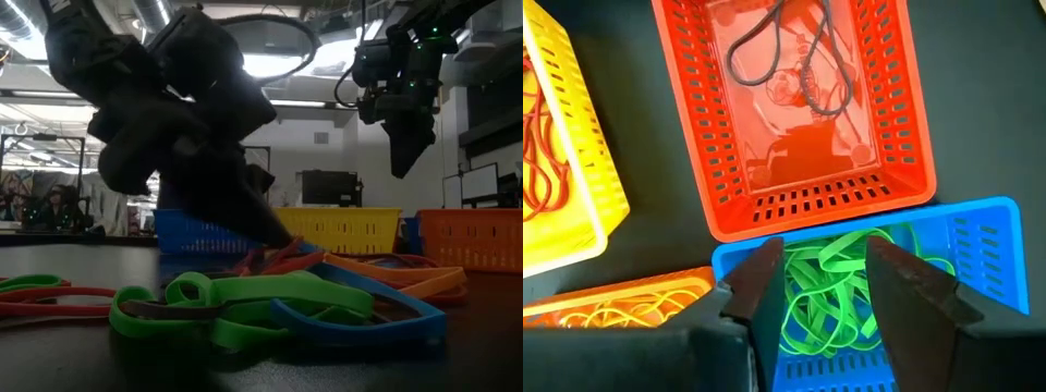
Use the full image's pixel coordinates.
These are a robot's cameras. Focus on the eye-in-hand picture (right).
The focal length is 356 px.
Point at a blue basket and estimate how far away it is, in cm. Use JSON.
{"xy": [985, 262], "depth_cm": 19.7}
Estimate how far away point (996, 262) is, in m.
0.188
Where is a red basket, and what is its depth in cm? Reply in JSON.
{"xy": [799, 109], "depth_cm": 22.1}
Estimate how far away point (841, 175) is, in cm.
22.2
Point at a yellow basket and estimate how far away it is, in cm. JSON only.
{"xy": [539, 240], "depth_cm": 23.8}
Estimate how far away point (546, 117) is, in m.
0.230
